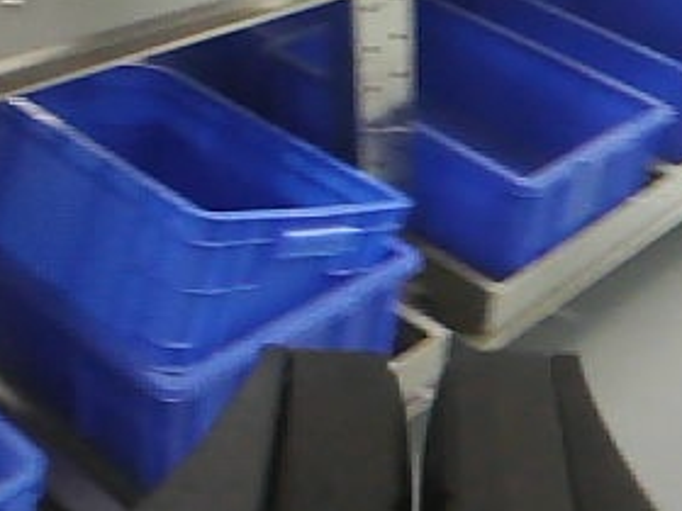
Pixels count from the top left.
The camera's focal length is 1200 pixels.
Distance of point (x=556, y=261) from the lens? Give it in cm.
154.6 centimeters
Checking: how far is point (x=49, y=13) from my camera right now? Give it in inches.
36.0 inches
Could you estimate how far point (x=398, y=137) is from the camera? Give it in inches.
56.5 inches
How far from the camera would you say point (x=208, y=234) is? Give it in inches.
41.5 inches
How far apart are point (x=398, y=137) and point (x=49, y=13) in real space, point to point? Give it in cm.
59.9 centimeters
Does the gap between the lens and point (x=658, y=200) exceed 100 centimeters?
yes
